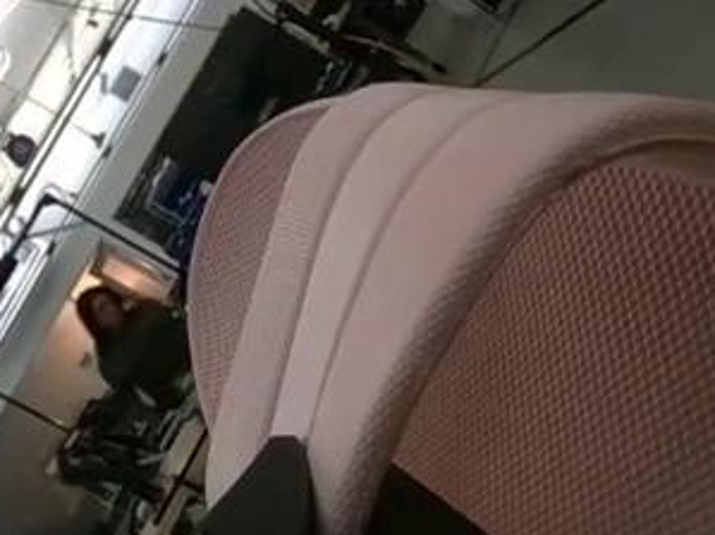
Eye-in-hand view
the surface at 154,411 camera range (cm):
316.6
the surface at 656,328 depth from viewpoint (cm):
13.8
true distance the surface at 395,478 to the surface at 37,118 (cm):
541.6
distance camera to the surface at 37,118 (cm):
496.7
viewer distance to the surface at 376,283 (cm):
10.5
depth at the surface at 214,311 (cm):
17.4
